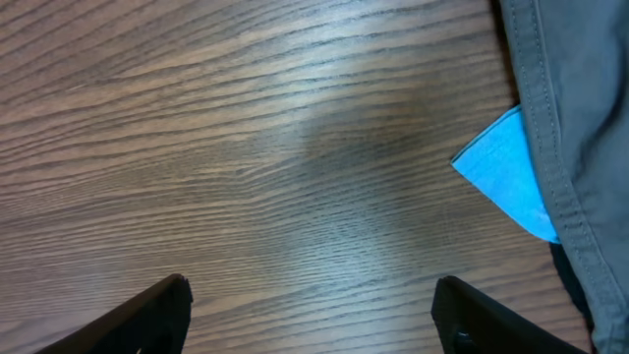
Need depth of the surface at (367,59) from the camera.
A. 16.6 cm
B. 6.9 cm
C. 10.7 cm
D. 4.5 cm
A
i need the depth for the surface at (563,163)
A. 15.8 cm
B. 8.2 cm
A
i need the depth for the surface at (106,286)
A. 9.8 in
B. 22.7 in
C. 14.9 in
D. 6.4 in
A
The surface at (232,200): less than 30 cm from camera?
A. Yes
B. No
A
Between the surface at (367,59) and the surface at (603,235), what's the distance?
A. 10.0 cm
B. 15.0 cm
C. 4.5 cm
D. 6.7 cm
B
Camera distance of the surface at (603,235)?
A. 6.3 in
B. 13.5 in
A
